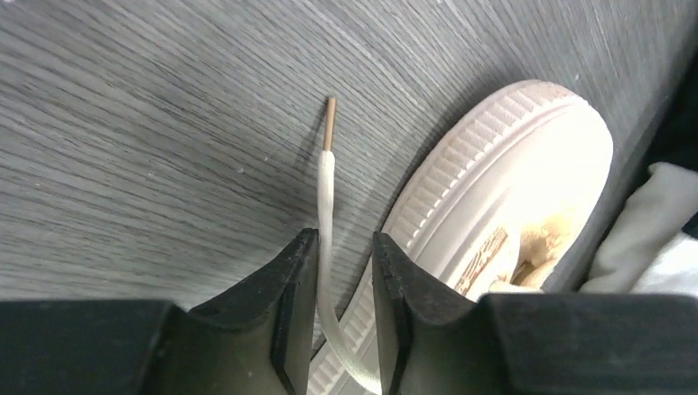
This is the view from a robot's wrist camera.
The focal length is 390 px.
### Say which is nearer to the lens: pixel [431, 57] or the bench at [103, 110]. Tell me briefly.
The bench at [103, 110] is closer to the camera.

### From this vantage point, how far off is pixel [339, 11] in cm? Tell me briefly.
12.4 cm, roughly.

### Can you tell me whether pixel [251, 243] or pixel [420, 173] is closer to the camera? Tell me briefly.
Closer: pixel [251, 243]

